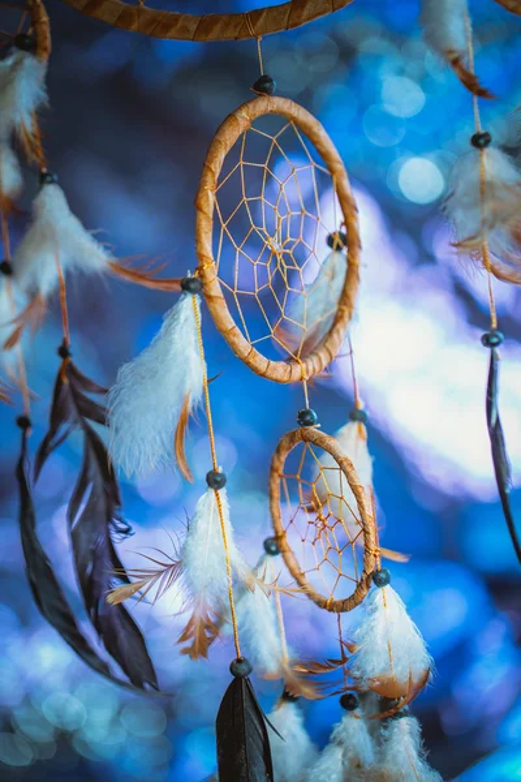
> Along the viewing direction, how far away is the black feather @ <95, 521>?
0.395 m
> Find the depth of the white feather @ <156, 392>.
0.339 m
> What's the range from the camera to the brown feather @ <181, 441>?
0.349 m
> Of the two, the spot at <427, 454> and the hanging cord @ <215, 468>, which is closest to the camera?
the hanging cord @ <215, 468>
